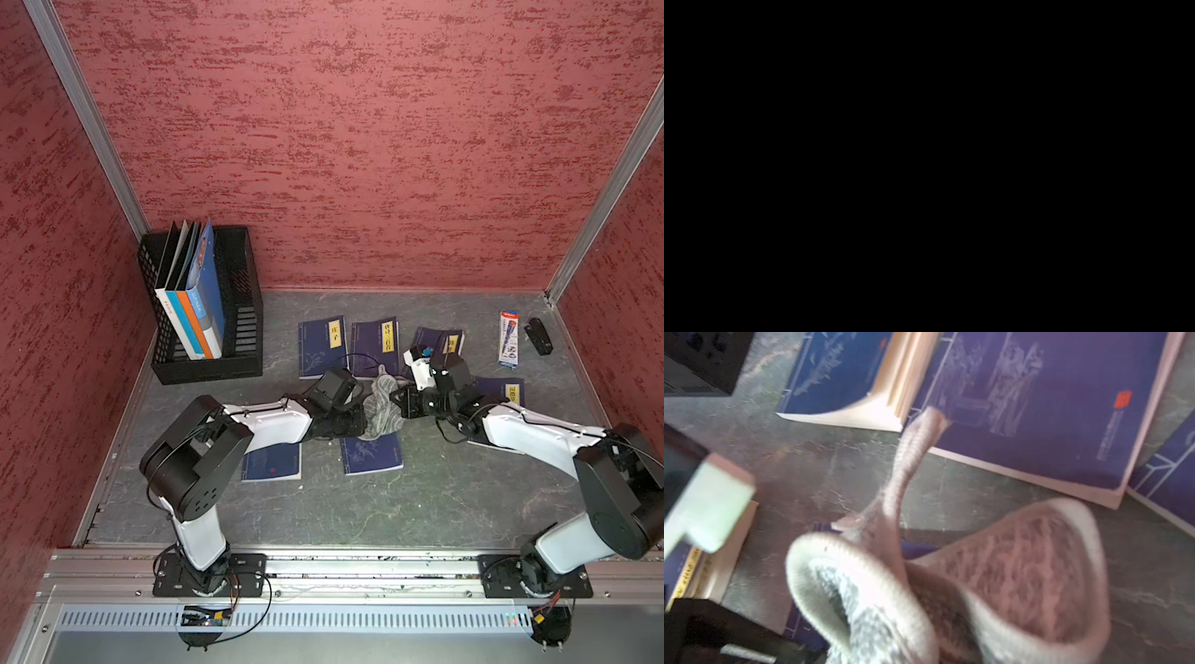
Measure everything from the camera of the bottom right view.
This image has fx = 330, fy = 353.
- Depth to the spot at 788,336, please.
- 341 millimeters
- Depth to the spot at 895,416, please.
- 223 millimeters
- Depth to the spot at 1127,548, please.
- 163 millimeters
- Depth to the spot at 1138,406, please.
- 160 millimeters
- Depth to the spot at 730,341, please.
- 340 millimeters
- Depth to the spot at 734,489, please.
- 123 millimeters
